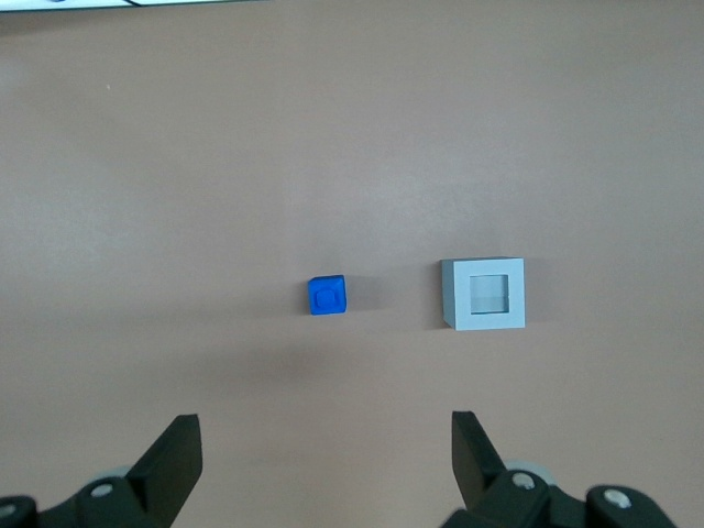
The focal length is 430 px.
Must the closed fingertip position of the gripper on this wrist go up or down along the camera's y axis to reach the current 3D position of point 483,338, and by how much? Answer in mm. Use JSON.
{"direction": "down", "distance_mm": 56}

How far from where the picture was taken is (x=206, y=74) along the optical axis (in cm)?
61.0

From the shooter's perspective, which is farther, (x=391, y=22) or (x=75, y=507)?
(x=391, y=22)

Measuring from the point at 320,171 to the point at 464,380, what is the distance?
375 mm

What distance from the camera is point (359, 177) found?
61.9 centimetres

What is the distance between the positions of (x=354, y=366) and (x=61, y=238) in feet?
1.560

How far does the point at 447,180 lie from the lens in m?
0.618

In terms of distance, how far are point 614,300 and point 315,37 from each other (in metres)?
0.583

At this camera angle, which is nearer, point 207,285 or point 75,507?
point 75,507

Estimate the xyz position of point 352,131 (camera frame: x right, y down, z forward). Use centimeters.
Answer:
(-0.6, -19.4, 61.5)

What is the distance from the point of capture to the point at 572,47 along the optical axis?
0.607m

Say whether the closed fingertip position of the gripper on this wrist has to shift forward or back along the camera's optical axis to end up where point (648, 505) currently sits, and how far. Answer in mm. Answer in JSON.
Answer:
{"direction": "back", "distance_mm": 67}

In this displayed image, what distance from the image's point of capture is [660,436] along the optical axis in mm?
631

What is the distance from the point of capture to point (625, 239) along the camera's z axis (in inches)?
24.35

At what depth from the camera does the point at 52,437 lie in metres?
0.635

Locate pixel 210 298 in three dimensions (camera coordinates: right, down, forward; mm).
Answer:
(-217, 50, 627)

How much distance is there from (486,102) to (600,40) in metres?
0.187

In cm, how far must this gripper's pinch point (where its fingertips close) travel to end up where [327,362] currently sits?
48.6

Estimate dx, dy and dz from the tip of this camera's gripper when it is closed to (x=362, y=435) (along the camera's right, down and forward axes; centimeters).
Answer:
(1.8, 20.2, 48.0)

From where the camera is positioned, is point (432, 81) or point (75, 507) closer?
point (75, 507)

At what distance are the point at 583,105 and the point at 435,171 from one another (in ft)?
0.775

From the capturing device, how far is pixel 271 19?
60.7 cm

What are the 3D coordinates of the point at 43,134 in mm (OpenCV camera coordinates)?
(-460, -191, 616)

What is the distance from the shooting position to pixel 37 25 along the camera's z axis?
0.608 meters

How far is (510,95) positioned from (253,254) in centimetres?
44.1
